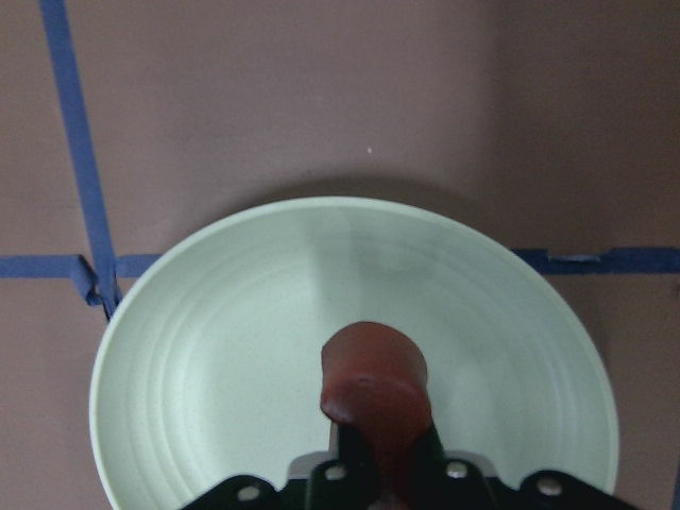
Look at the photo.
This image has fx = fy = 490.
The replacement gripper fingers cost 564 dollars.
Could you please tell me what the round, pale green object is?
It is a plate.

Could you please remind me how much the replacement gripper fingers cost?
564 dollars

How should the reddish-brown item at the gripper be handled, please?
Hold it gently but securely.

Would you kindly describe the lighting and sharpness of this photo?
The lighting is rather dim, and the image looks a little soft.

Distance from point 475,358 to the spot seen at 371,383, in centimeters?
7.2

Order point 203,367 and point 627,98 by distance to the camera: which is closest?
point 627,98

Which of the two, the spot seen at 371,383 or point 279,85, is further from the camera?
point 279,85

